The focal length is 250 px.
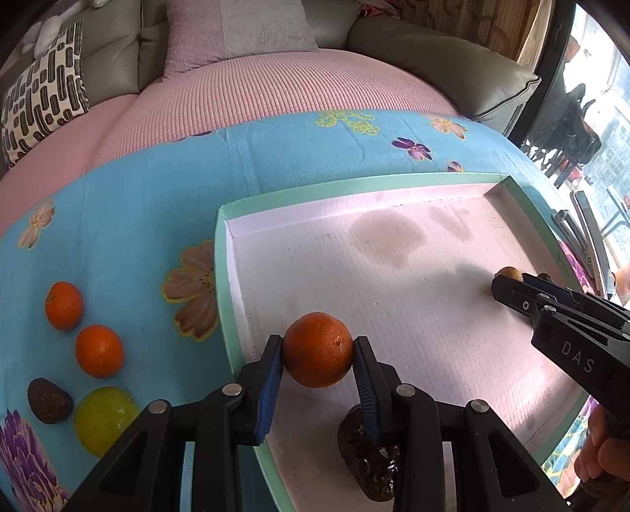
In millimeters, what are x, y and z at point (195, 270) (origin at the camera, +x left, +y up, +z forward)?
(81, -9, 158)

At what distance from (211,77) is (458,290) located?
0.529m

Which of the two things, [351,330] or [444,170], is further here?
[444,170]

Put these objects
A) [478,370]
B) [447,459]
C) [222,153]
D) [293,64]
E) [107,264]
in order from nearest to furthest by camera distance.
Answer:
[447,459] → [478,370] → [107,264] → [222,153] → [293,64]

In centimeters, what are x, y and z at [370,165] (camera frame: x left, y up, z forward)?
(-5.4, 8.8, 22.8)

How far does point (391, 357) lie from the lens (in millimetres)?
131

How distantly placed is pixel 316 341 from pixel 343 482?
83 millimetres

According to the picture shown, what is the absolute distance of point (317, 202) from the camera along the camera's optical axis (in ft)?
0.551

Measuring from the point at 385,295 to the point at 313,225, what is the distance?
69 millimetres

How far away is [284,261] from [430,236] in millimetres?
113

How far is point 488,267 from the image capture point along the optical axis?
0.561ft

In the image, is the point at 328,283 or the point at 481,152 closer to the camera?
the point at 328,283

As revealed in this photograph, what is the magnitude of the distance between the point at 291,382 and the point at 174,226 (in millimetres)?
147

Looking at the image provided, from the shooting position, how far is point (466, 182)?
19.9 centimetres

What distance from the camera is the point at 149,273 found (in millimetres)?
154

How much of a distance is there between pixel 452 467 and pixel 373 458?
74mm

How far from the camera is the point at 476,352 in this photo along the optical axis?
0.436 ft

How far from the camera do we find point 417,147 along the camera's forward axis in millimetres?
259

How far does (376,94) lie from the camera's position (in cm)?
36.0

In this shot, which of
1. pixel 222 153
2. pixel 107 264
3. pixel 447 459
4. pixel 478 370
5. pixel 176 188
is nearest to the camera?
pixel 447 459

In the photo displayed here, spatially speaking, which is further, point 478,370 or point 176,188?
point 176,188

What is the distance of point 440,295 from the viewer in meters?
0.155

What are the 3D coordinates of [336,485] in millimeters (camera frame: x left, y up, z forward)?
(-12, -118, 90)
